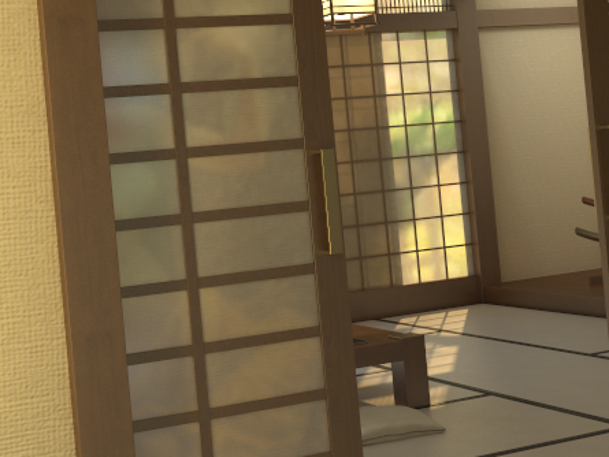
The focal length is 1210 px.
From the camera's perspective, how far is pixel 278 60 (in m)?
3.45

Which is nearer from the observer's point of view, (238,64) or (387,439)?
(238,64)

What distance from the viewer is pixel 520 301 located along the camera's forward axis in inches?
372

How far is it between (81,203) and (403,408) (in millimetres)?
2969

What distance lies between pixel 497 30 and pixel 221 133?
7004mm

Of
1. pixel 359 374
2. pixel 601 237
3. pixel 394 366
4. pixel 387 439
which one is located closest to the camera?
pixel 601 237

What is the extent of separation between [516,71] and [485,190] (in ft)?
3.48

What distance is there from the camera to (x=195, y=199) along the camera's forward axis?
335cm

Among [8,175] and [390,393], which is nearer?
[8,175]

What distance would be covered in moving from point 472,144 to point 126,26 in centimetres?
682

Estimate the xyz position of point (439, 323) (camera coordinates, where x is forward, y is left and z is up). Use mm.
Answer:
(8904, -978, -684)

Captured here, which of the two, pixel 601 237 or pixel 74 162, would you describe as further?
pixel 601 237

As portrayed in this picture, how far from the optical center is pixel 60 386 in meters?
3.06

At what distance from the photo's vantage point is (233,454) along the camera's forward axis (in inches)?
134

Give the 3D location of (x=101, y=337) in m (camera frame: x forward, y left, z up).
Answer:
(3.05, 0.51, -0.27)

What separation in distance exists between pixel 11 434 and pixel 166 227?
2.25 ft

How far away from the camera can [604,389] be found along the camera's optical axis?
6145 millimetres

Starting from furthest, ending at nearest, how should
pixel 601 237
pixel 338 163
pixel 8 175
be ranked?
pixel 338 163
pixel 601 237
pixel 8 175

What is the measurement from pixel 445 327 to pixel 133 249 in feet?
18.5

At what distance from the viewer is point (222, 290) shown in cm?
339

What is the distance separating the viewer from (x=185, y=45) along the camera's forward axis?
131 inches

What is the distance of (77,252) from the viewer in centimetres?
302

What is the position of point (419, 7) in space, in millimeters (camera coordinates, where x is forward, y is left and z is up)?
(9701, -924, 1777)
